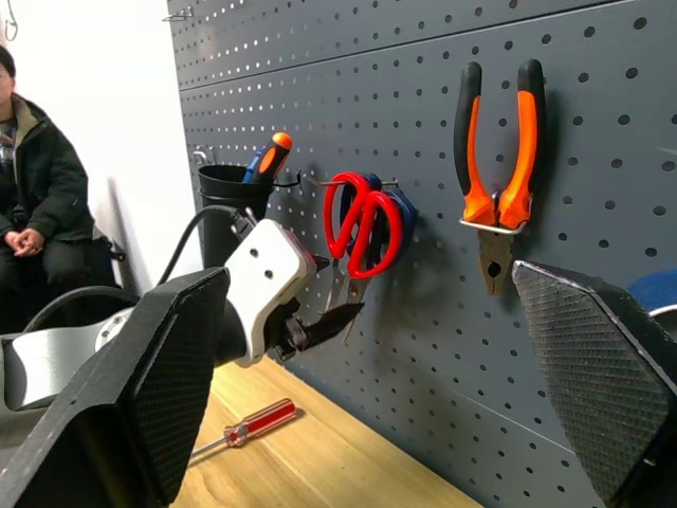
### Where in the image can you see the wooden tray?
not visible

### What depth would a depth sensor at the camera report for the slim red-handled screwdriver?
about 46.9cm

### does the surface at 537,197 sit closer to the lens than the surface at 270,31 does
yes

